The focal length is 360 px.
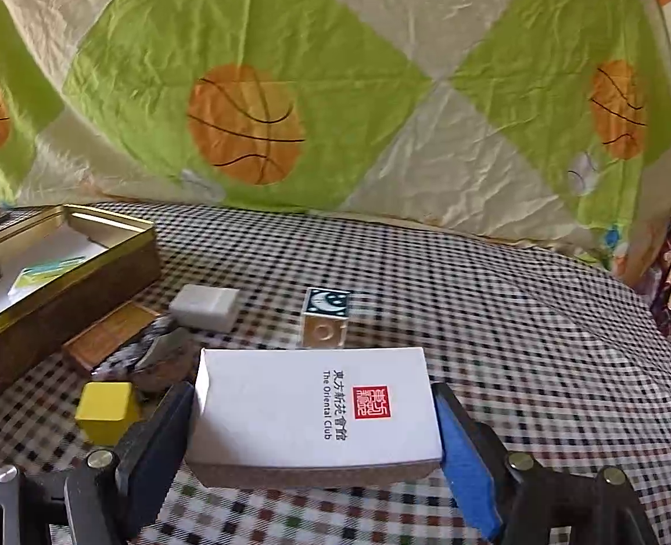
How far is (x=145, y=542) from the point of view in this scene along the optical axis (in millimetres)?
110

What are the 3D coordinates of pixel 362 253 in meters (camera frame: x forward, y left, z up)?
(0.407, -0.031, 0.021)

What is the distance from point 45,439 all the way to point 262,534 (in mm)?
139

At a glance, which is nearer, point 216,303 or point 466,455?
point 466,455

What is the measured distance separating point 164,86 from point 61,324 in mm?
334

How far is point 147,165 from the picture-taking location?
1.480ft

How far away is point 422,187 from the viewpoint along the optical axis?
0.451 metres

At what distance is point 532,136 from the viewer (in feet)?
1.339

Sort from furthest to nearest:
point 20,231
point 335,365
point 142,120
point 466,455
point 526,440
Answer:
point 142,120 > point 20,231 > point 526,440 > point 335,365 > point 466,455

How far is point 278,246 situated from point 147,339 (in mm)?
219

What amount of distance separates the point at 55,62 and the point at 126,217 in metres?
0.341

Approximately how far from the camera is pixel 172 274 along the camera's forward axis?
326mm

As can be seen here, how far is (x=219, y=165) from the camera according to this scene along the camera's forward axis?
435mm

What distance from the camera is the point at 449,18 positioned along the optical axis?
13.64 inches

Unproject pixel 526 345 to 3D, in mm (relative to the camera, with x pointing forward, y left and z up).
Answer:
(283, -173, -63)

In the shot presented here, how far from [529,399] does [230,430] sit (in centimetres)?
22.4

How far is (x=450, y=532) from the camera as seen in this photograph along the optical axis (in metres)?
0.136

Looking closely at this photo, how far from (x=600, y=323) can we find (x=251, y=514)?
1.332 ft

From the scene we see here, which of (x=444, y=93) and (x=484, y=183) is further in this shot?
(x=484, y=183)

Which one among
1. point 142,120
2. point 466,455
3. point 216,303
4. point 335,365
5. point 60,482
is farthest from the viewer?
point 142,120

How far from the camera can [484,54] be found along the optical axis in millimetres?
365

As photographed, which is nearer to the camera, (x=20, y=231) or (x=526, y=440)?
(x=526, y=440)

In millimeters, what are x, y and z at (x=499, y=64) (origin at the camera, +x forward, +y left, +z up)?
(369, -215, 270)
